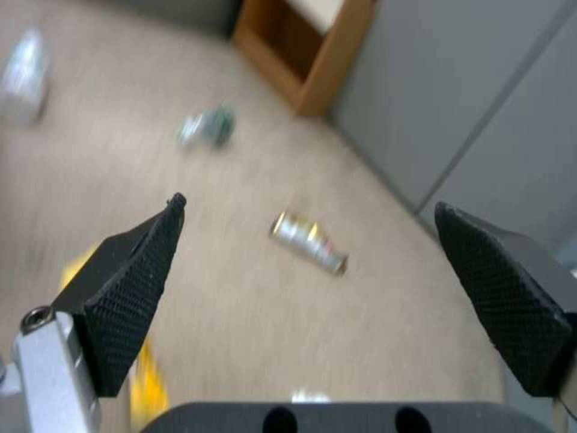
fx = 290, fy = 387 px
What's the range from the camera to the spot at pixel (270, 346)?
43.1 centimeters
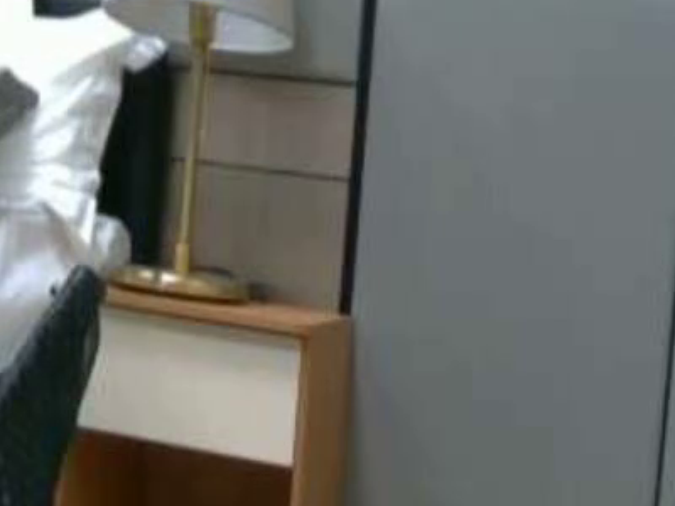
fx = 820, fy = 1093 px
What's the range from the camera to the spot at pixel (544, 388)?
138.6 centimeters
